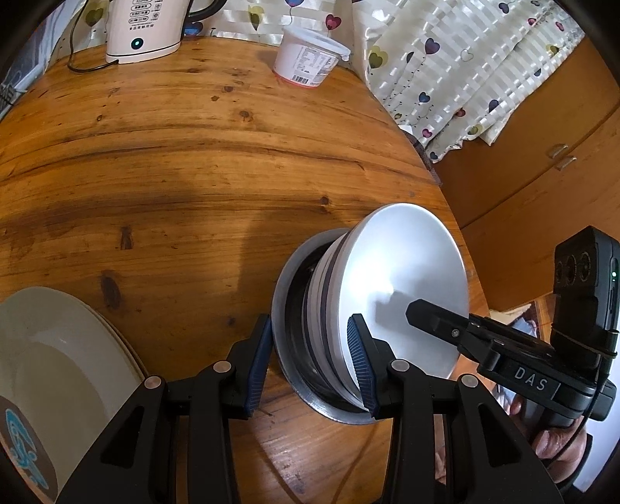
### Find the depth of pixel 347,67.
48.7 centimetres

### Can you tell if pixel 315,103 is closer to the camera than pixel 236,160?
No

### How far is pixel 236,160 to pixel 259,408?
20.0 centimetres

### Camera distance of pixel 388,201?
26.9 centimetres

